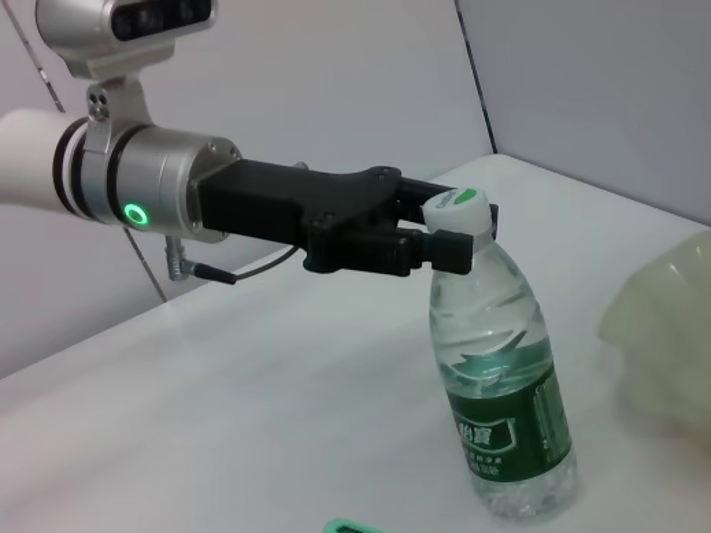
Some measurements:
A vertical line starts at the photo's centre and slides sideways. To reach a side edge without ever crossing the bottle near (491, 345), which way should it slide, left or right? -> left
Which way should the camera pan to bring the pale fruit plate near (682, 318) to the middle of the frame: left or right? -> right
